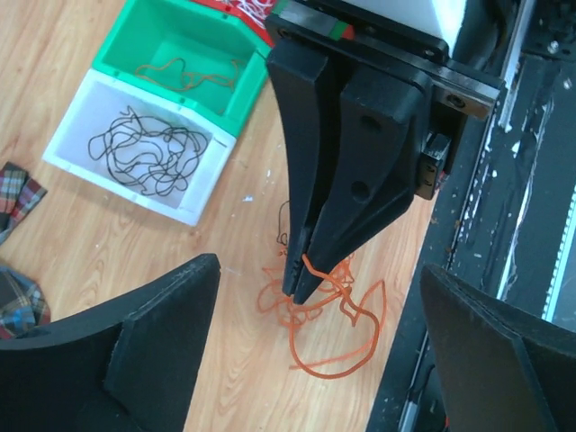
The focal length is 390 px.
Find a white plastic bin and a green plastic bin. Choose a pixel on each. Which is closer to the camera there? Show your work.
White plastic bin: at (86, 137), depth ~ 47.1 cm
Green plastic bin: at (166, 31), depth ~ 52.5 cm
Depths: 47.1 < 52.5
Closer: white plastic bin
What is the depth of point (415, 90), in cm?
11.1
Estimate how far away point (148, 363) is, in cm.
9.4
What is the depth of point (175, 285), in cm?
11.1
